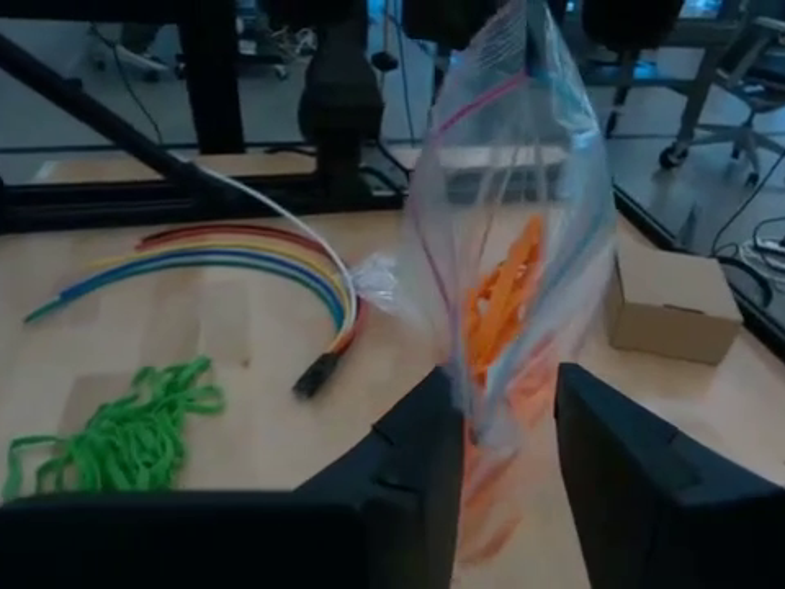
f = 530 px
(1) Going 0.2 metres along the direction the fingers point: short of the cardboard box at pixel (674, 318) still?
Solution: yes
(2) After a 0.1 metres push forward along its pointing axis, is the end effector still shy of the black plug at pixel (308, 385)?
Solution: yes
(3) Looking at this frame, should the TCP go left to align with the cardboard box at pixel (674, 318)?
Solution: no
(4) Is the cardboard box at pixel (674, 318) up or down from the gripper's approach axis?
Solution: down
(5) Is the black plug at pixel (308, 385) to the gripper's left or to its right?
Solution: left
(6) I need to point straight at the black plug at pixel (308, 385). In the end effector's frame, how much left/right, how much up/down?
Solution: 0.122 metres left; 0.152 metres down
